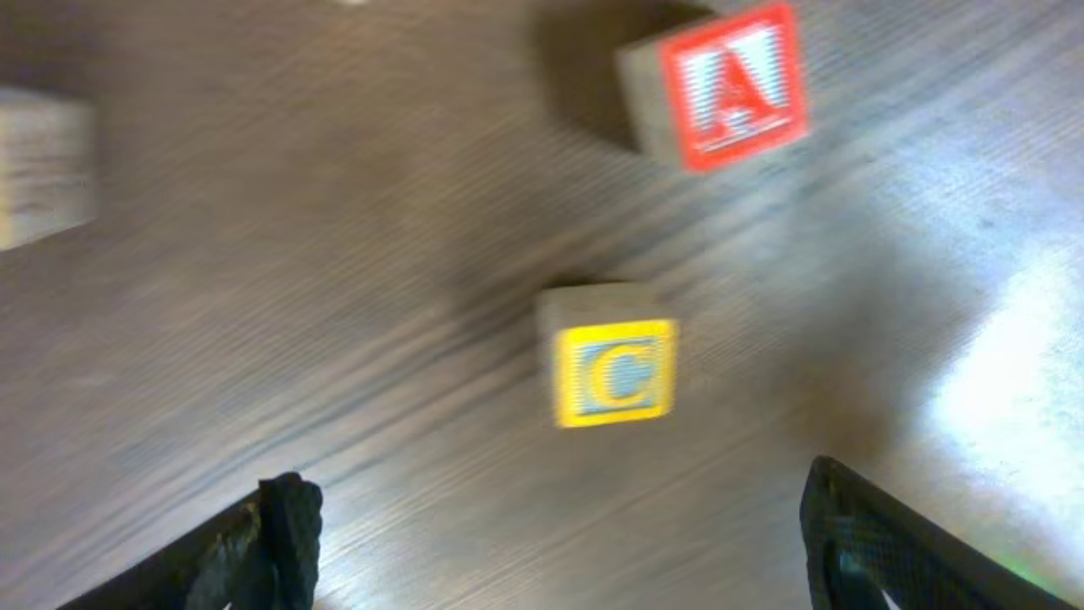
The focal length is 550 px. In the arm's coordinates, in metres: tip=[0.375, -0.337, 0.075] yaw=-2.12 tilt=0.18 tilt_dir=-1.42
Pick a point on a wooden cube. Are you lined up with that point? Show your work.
Wooden cube: at (607, 329)
Going straight down, the gripper lands at: (505, 329)
Gap right in the image ≈ 0.024 m
Gap up in the image ≈ 0.010 m
Image right, in the arm's axes = (cos(yaw), sin(yaw)) = (cos(-2.12), sin(-2.12)) = (-0.522, -0.853)
Image up, in the arm's axes = (-sin(yaw), cos(yaw)) = (0.853, -0.522)
Move = gap right × image right + gap up × image up = 0.024 × (-0.522, -0.853) + 0.010 × (0.853, -0.522) = (-0.004, -0.026) m
Target = tip + move = (0.375, -0.337) + (-0.004, -0.026) = (0.371, -0.363) m
Length of the move = √((-0.004)² + (-0.026)²) = 0.026 m
Lined up (within 0.02 m)? 0.026 ≥ 0.02, so no
